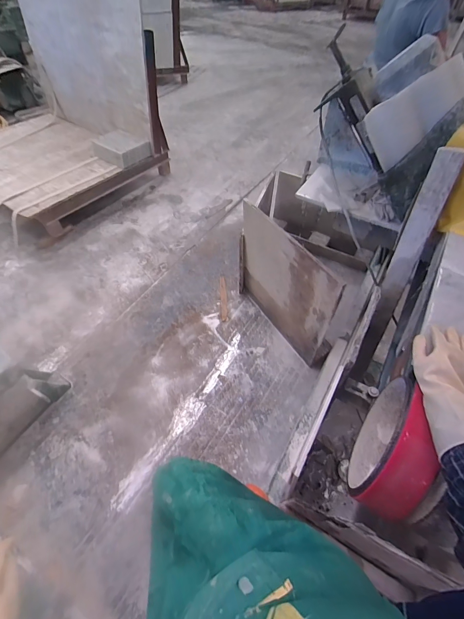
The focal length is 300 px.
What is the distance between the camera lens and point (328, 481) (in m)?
1.119

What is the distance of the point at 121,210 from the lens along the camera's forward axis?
2032 mm

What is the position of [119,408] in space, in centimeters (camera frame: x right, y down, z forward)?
(-48.8, 43.1, 129.1)

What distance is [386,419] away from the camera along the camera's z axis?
74.7 cm

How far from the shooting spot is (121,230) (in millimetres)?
1929

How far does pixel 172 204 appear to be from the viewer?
6.872 feet

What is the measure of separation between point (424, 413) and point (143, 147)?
215.7 cm

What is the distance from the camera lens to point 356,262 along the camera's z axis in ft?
5.180

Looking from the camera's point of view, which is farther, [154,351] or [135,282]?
[135,282]

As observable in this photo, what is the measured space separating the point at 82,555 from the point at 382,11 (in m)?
2.619

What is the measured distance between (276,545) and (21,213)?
6.316 ft

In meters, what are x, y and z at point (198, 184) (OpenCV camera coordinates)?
(-0.250, -0.942, 2.239)

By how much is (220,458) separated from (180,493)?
1.953 feet

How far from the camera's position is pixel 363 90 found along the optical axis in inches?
30.72

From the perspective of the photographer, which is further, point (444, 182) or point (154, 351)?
point (154, 351)

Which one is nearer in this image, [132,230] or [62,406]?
[62,406]

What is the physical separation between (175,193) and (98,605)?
2.150 metres

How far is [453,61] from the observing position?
2.236 ft

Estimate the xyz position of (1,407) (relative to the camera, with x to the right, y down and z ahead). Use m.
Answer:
(-0.802, 0.340, 1.036)

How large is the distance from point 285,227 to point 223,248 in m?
0.420

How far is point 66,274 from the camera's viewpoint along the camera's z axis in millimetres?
1717

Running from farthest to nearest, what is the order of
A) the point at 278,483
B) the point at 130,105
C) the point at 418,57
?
the point at 130,105 → the point at 278,483 → the point at 418,57

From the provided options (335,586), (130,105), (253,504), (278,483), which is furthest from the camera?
(130,105)
